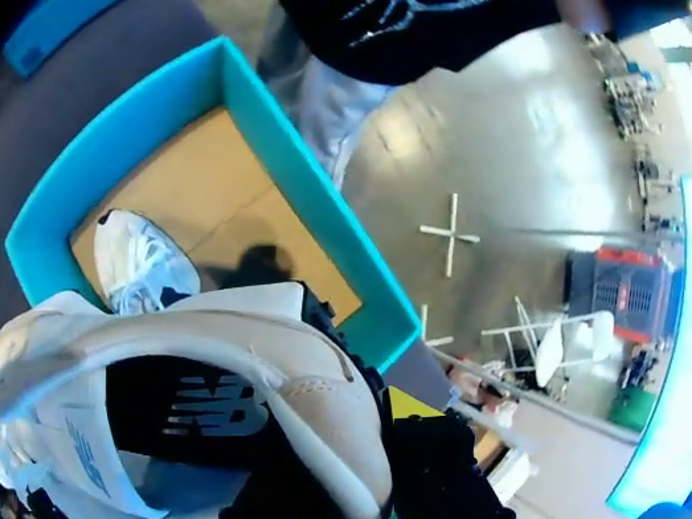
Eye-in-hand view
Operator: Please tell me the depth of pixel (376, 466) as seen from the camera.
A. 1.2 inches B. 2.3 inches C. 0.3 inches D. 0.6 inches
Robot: B
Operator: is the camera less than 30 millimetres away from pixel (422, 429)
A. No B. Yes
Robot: A
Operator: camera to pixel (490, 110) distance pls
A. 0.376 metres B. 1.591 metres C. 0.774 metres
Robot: B
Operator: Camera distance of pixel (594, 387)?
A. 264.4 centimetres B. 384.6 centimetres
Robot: A
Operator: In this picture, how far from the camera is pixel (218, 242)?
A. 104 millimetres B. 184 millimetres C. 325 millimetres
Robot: C
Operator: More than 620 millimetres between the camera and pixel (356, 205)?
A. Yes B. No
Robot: A
